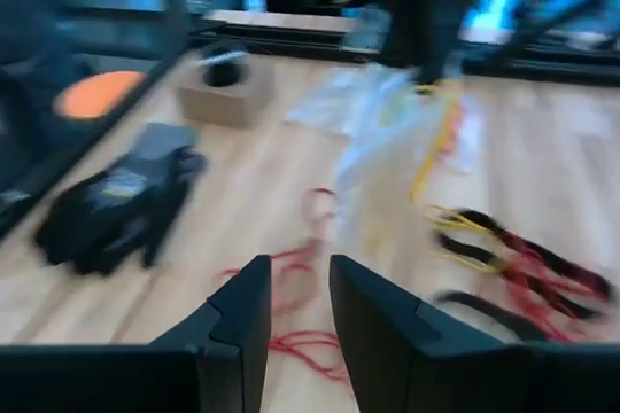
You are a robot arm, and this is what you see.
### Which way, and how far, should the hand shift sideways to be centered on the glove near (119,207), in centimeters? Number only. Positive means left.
17.5

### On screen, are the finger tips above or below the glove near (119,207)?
below

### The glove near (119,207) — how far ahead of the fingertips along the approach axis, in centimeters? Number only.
28.5

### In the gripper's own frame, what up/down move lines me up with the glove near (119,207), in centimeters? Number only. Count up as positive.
-8.0

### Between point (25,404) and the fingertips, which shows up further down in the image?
point (25,404)

